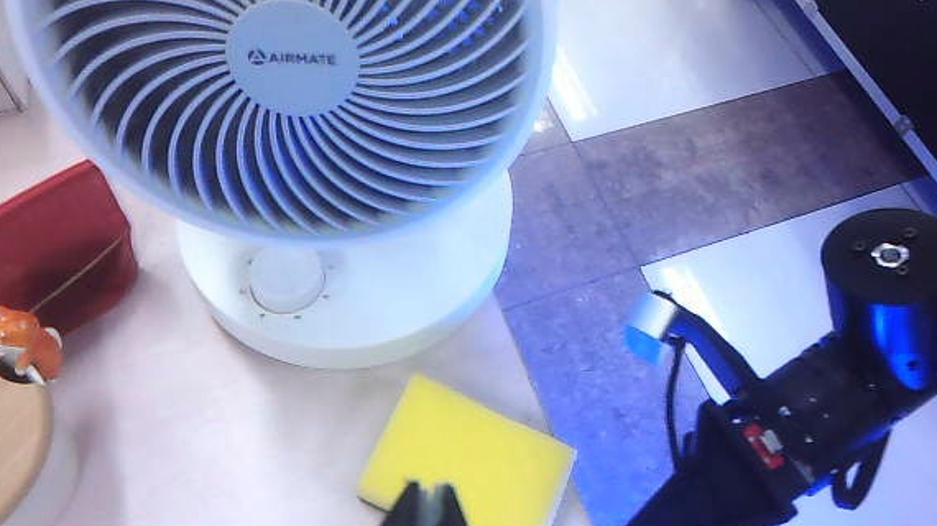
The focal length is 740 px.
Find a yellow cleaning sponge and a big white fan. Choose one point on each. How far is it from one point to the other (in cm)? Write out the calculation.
Yellow cleaning sponge: pixel (469, 472), depth ≈ 39.5 cm
Big white fan: pixel (283, 48), depth ≈ 26.4 cm
Difference in the image plane ≈ 20.7 cm
Depth difference = 39.5 - 26.4 = 13.1 cm
Distance = √(difference in the image plane² + depth difference²) = √(20.7² + 13.1²) = 24.5 cm
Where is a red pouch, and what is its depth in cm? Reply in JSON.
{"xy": [45, 247], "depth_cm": 41.1}
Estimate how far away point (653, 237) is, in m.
1.42
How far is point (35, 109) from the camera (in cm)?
53.7
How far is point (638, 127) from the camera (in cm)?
156.8
